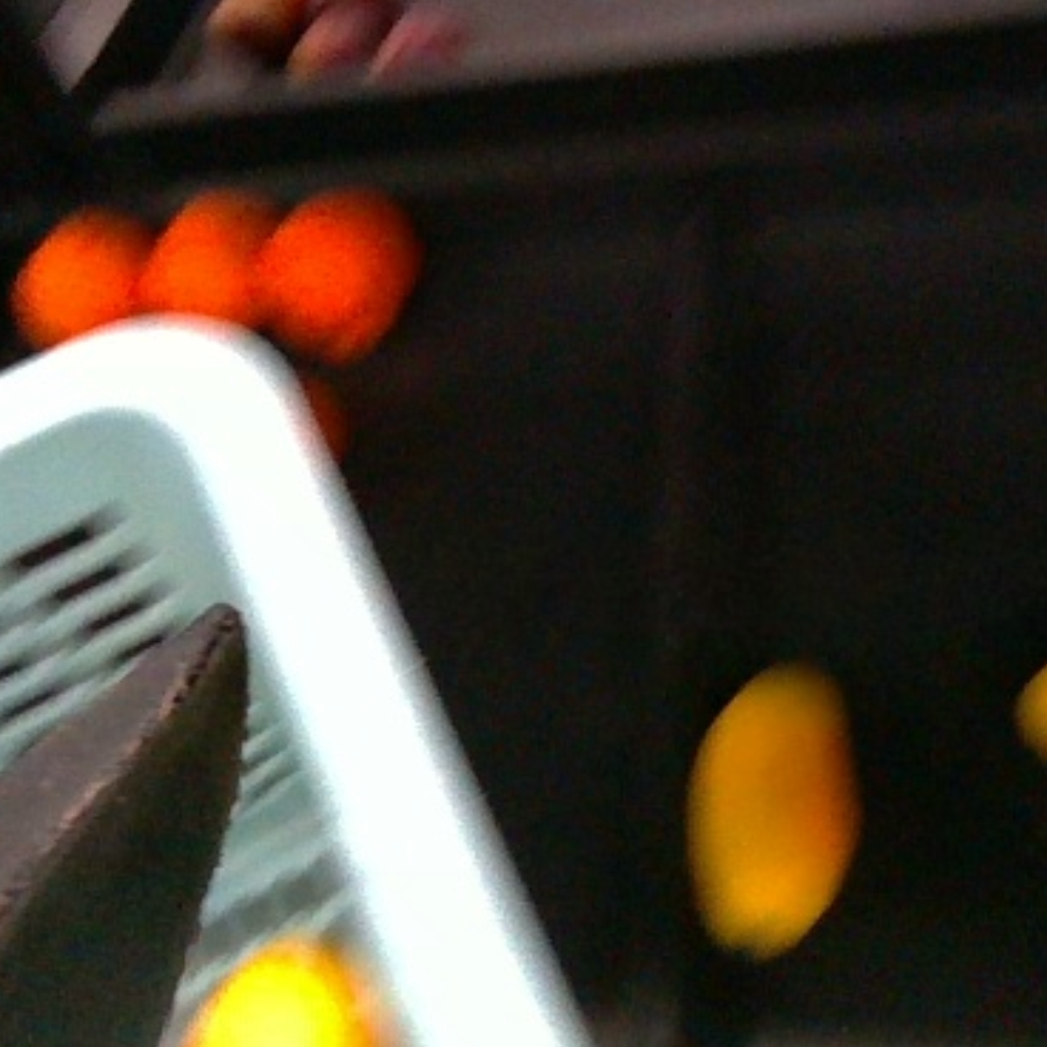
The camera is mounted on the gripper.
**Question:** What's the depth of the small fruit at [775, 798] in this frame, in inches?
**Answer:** Approximately 19.4 in.

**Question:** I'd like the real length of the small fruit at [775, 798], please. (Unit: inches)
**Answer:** Approximately 4.8 in.

